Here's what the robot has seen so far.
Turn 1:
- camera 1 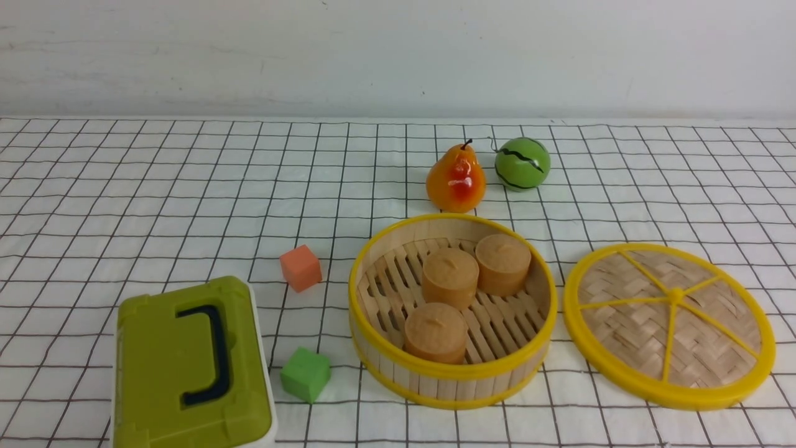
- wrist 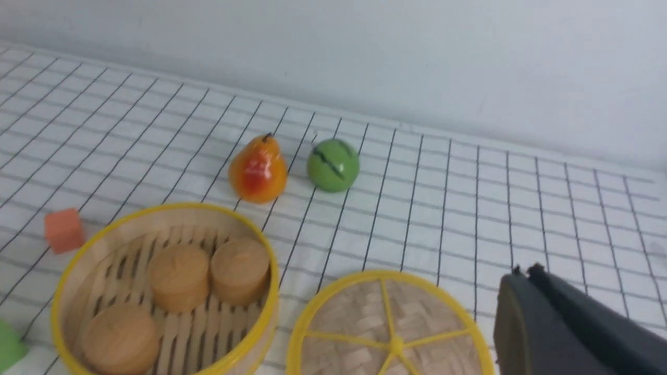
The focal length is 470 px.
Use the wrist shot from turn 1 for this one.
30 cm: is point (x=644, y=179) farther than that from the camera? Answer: yes
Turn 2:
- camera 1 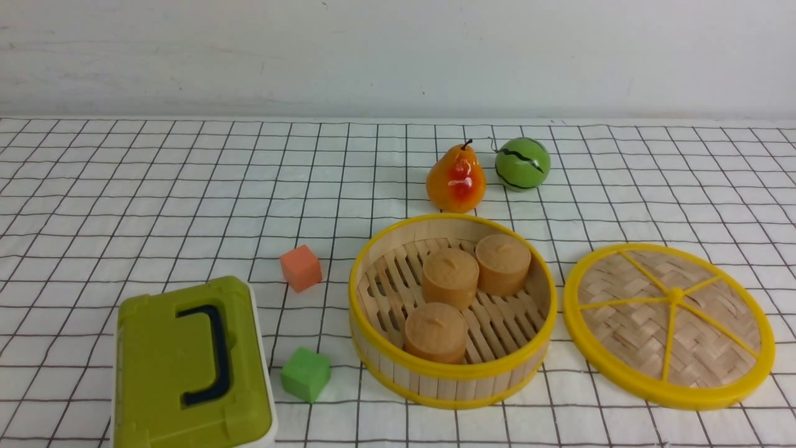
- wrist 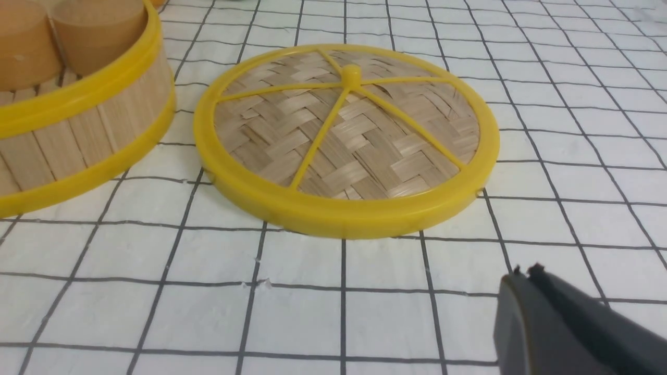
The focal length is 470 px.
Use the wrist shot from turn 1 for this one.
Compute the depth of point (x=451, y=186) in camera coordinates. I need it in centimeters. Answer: Relative to the camera, point (x=451, y=186) sits at a depth of 74.3 cm.
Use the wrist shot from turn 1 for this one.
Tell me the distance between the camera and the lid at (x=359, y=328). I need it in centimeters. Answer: In camera coordinates, the lid at (x=359, y=328) has a depth of 52.0 cm.
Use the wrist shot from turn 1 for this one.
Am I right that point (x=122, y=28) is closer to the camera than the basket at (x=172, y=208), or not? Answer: no
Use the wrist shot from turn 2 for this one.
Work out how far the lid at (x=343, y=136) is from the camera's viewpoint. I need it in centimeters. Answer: As far as I can tell, the lid at (x=343, y=136) is 30.8 cm from the camera.
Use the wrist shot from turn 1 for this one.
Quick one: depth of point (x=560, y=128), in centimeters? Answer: From where the picture was taken, point (x=560, y=128) is about 81.4 cm away.
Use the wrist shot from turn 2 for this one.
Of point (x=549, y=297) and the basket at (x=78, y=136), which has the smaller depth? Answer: Between the basket at (x=78, y=136) and point (x=549, y=297), the nearer to the camera turns out to be point (x=549, y=297).
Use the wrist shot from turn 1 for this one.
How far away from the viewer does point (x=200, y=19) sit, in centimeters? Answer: As far as I can tell, point (x=200, y=19) is 82.8 cm from the camera.
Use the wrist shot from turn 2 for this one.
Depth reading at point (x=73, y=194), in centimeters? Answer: Point (x=73, y=194) lies at roughly 29.6 cm from the camera.
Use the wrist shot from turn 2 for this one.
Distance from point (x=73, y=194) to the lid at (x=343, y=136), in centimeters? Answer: Going straight from the lid at (x=343, y=136) to point (x=73, y=194) covers 17.3 cm.
